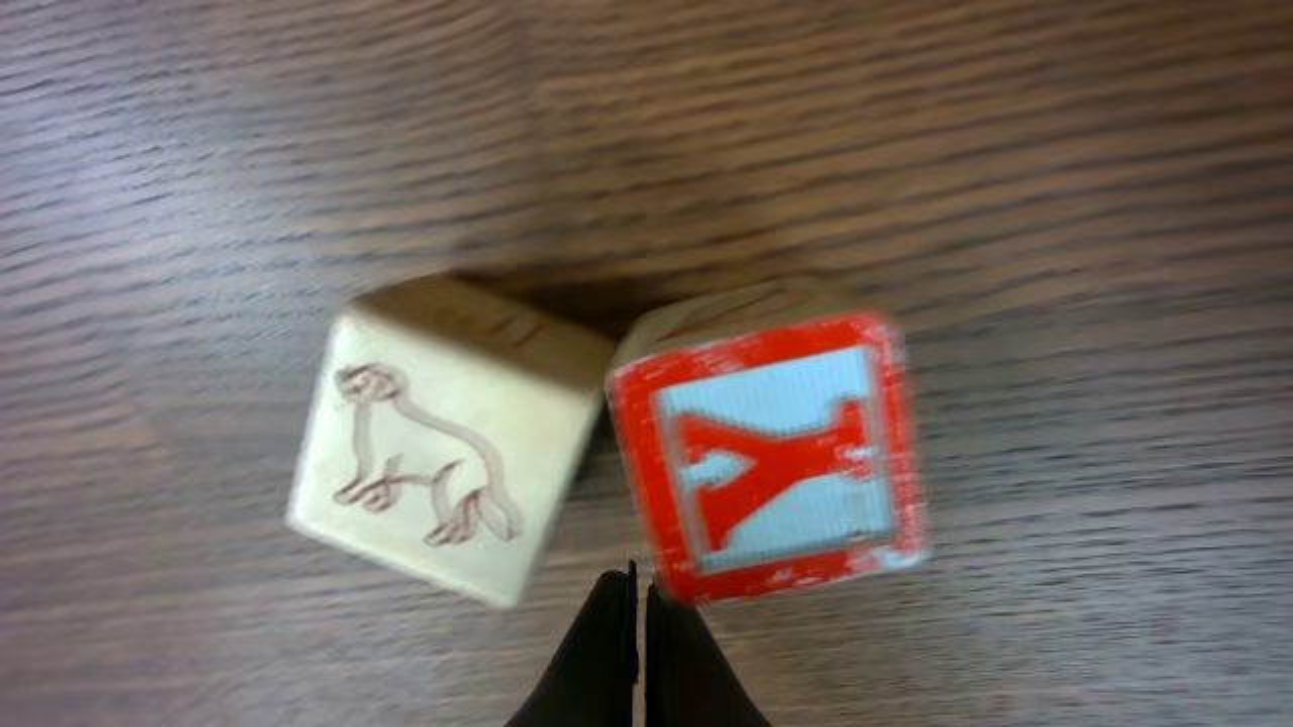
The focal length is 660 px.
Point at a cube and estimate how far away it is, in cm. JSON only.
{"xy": [455, 410], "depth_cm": 7.2}
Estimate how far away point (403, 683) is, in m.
0.119
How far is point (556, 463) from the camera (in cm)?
7.3
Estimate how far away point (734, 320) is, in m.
0.076
